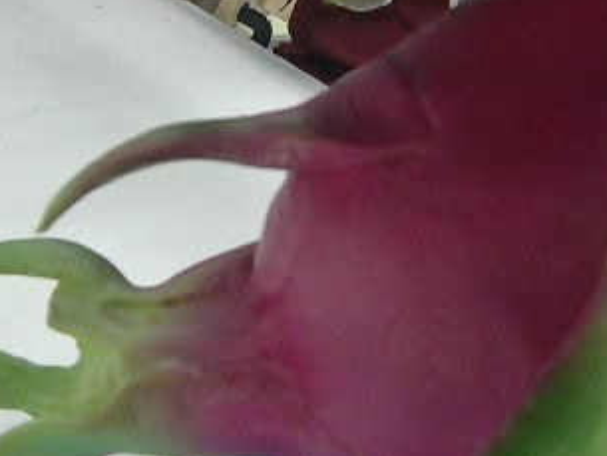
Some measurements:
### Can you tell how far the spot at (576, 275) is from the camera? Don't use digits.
Eleven centimetres

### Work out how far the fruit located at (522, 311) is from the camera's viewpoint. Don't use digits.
Eleven centimetres

